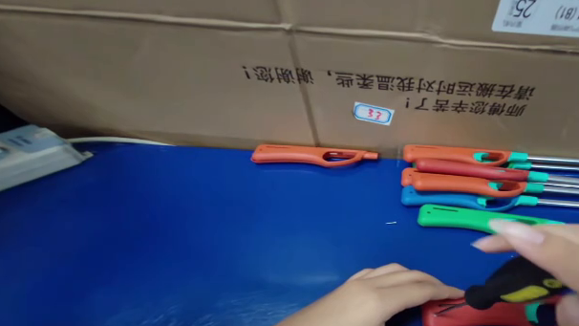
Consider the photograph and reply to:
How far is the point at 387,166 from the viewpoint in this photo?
38.8 centimetres

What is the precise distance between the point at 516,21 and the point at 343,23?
0.142 metres

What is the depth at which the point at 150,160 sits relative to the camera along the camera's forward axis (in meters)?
0.478

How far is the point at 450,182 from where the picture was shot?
0.986 feet

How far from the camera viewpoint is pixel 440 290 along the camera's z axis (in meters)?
0.179

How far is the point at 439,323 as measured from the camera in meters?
0.184

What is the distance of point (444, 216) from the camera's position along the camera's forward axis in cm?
28.4

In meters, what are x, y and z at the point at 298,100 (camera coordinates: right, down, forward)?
(0.014, -0.086, 0.384)

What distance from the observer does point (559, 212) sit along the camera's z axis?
272mm

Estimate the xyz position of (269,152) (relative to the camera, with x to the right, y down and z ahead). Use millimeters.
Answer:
(-21, -14, 420)

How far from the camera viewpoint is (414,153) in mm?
354

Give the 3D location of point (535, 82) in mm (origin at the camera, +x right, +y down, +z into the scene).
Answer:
(232, -112, 277)

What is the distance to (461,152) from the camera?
0.341 metres
